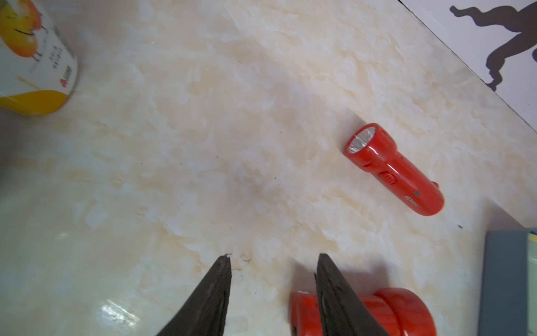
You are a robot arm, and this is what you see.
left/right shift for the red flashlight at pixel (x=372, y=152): right 102 millimetres
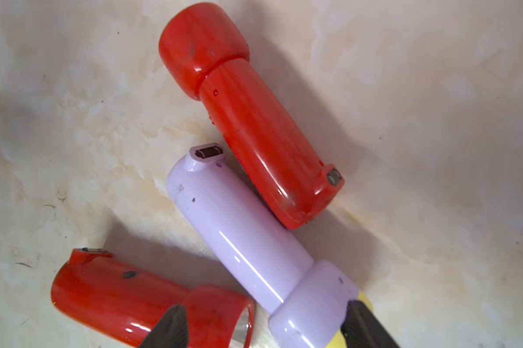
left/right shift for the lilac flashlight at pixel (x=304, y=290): right 16 millimetres
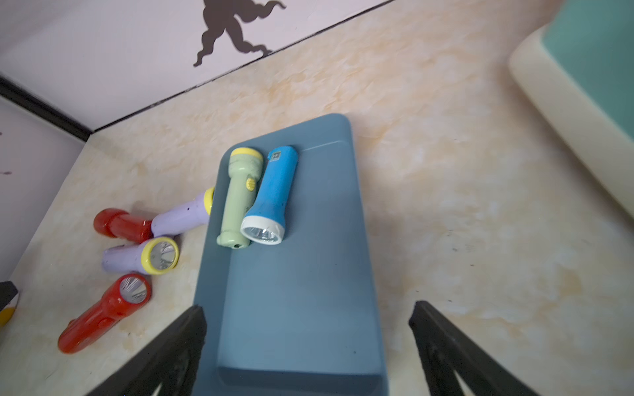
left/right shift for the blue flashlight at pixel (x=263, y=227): left 52 millimetres
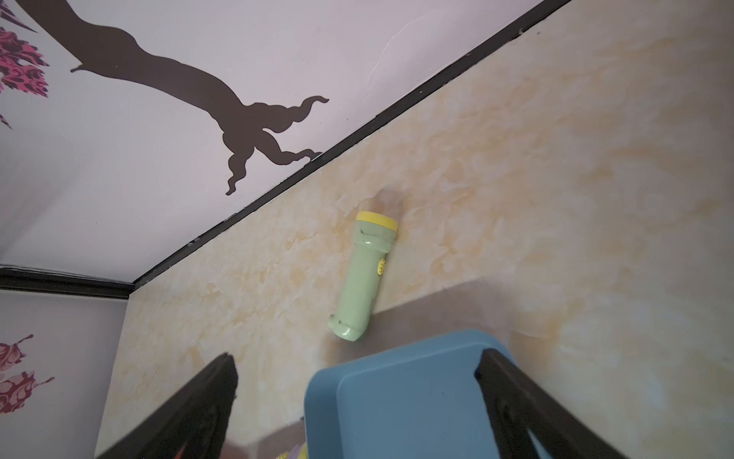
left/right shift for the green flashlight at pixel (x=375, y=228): right 16 millimetres
